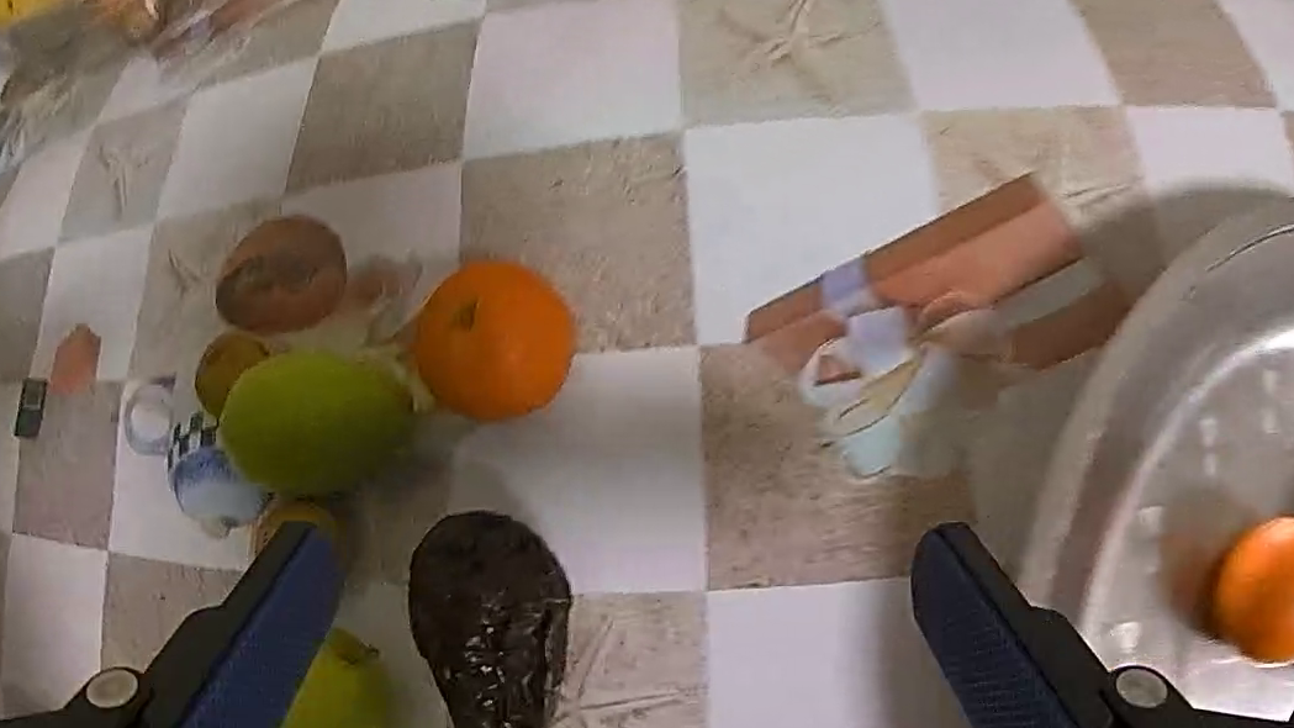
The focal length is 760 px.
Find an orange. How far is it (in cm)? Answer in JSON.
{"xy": [496, 328], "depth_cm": 17.0}
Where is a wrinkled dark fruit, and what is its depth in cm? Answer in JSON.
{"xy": [489, 591], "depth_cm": 15.1}
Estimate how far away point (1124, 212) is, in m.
0.17
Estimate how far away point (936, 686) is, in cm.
15.0
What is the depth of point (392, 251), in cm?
21.8
